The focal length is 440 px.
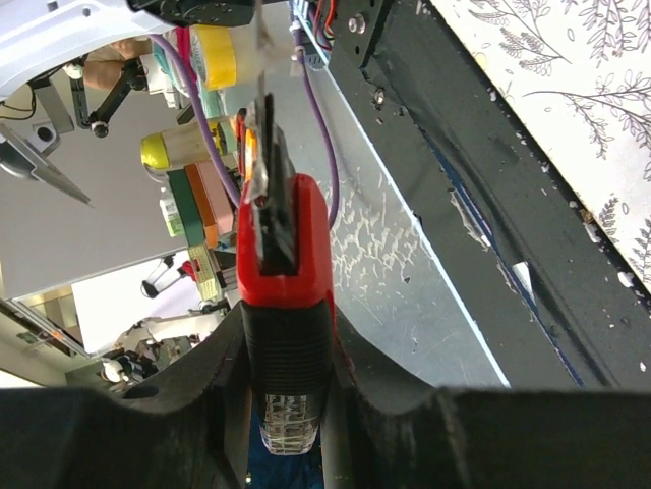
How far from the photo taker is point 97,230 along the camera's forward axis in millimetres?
2008

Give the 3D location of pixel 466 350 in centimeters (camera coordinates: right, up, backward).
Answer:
(10.6, -8.1, -34.2)

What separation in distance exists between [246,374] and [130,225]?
2.129 metres

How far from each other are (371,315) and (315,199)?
407 mm

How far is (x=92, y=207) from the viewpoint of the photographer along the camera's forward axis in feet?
6.666

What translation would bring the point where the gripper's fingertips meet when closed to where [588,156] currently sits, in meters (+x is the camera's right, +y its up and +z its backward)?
(0.134, 0.060, -0.063)

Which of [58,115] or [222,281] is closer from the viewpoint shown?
[58,115]

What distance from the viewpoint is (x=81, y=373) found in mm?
4983

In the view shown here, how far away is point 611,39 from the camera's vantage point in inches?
7.38

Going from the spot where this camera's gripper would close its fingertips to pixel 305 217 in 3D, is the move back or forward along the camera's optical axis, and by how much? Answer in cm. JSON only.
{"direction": "back", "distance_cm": 6.1}

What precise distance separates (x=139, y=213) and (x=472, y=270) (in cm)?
201.0

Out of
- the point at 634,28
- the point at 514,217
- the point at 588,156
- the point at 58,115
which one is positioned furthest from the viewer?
the point at 58,115

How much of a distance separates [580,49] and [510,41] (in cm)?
3.9

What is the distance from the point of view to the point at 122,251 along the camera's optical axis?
1.996m

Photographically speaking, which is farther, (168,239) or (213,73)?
(168,239)

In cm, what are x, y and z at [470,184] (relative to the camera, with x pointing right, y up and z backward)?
(9.2, 3.8, -28.9)

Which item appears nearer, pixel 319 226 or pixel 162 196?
pixel 319 226

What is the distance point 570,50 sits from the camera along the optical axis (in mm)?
204

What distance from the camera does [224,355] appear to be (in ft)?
0.295

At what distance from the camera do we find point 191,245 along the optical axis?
77.75 inches

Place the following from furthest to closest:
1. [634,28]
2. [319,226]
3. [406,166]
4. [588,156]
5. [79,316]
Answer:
[79,316], [406,166], [588,156], [634,28], [319,226]

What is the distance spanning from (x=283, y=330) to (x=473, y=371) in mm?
289

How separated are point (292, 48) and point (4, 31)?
25.9cm

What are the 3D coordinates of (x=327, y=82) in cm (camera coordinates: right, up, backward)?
(0.1, 15.4, -41.9)

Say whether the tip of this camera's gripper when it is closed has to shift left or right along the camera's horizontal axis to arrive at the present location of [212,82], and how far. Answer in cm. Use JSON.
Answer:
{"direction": "left", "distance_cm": 17.0}

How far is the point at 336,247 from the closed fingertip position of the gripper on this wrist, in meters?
0.379

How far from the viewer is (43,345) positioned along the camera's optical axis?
14.635 feet
